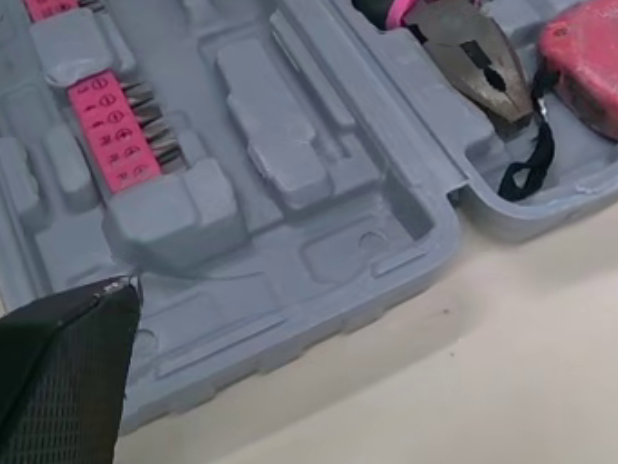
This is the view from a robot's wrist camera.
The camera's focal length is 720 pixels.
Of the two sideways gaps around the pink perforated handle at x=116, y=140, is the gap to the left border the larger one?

No.

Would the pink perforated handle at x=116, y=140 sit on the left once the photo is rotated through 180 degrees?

No.

